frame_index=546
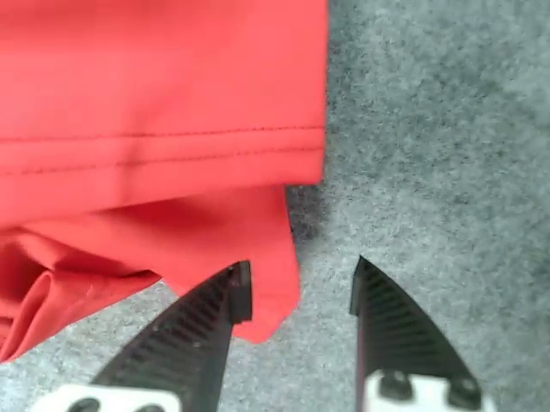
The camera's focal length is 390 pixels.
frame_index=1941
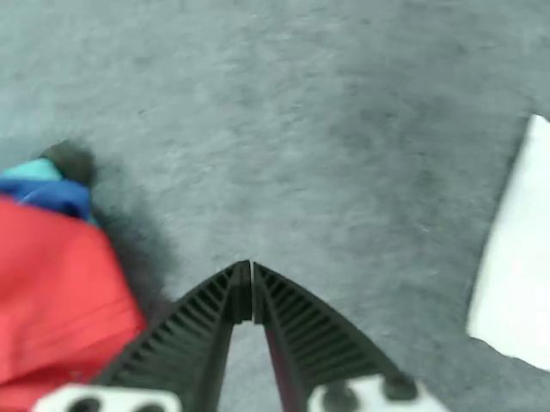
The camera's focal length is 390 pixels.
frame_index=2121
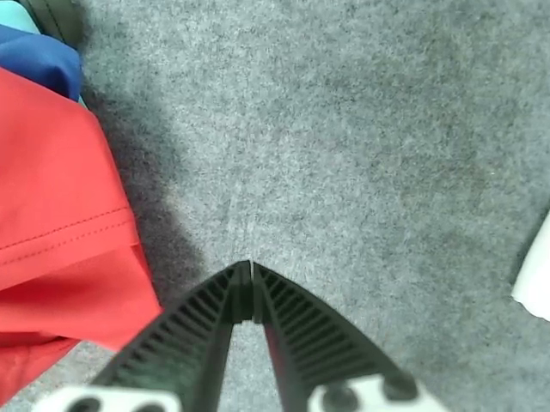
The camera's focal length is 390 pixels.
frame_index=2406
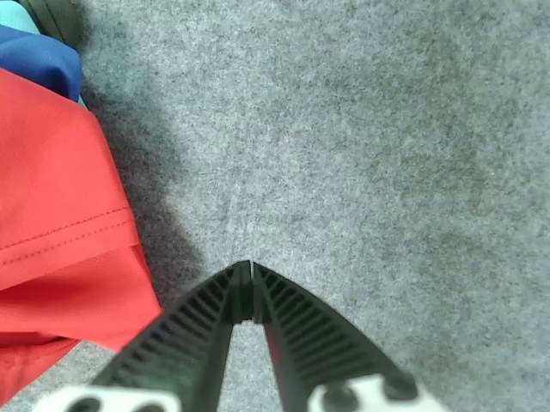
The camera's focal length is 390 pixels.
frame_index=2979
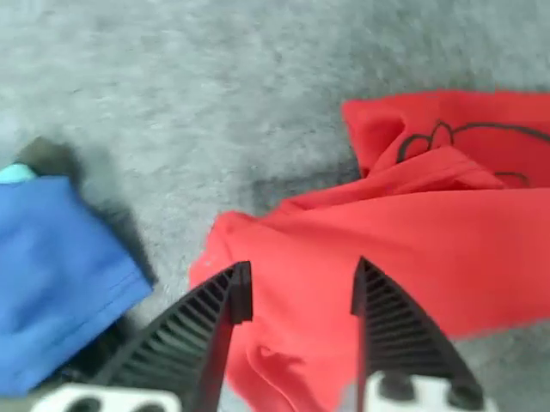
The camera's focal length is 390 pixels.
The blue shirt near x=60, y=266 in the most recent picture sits 21.8 cm from the camera.
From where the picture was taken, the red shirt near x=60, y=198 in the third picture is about 16.5 cm away.
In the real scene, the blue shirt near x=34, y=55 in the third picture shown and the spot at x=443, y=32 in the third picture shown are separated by 19.9 cm, point to point.
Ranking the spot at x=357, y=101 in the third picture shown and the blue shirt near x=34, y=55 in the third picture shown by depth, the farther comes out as the spot at x=357, y=101 in the third picture shown.
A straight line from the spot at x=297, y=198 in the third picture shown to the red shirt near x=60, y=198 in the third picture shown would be 12.2 cm long.
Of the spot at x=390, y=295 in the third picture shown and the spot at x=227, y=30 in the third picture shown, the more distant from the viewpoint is the spot at x=390, y=295 in the third picture shown.
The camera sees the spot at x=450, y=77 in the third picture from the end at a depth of 21.4 cm.
